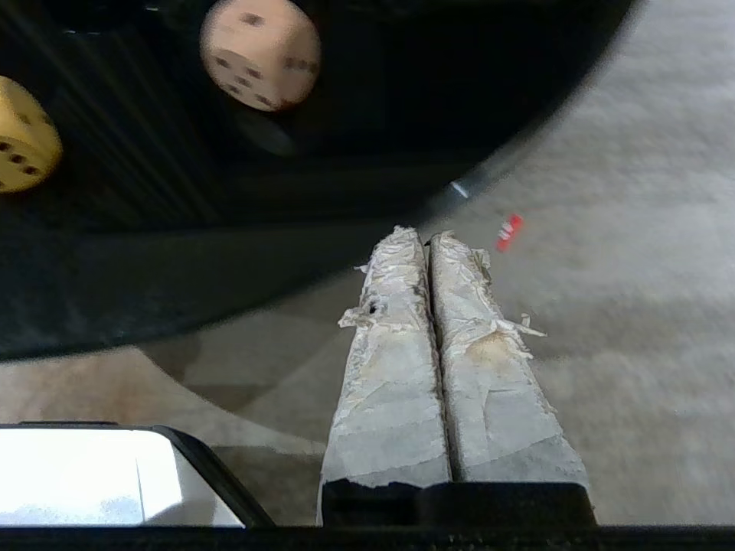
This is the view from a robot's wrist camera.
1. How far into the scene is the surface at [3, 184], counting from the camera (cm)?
The camera is 29.7 cm from the surface at [3, 184].
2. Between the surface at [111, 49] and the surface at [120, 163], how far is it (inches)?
Somewhere around 3.9 in.
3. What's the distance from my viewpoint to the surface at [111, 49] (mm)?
Roughly 349 mm from the viewpoint.
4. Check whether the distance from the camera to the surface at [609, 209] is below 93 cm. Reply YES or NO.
YES
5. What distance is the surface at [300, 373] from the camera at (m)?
It's roughly 0.685 m from the lens.
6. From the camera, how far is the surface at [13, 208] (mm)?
Its depth is about 304 mm.
